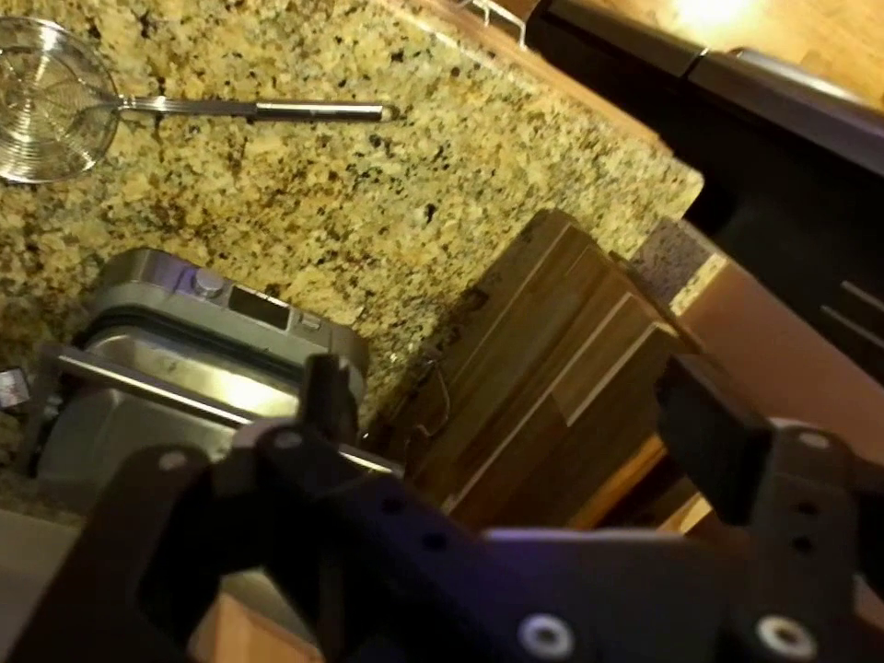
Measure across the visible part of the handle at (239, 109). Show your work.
Real size ≈ 26.0 cm
Endpoints: (120, 106), (398, 113)
Size in the image = √((398 − 120)² + (113 − 106)²) = 278 px
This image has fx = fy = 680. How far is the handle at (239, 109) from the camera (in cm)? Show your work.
Distance from the camera = focal length × real size ÷ size in the image = 680 × 26.0 ÷ 278 = 63.6 cm
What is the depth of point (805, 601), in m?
0.074
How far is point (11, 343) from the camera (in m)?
0.755
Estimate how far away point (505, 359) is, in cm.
67.6
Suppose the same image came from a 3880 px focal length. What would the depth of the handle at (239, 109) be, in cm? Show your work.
Distance from the camera = focal length × real size ÷ size in the image = 3880 × 26.0 ÷ 278 = 362.9 cm
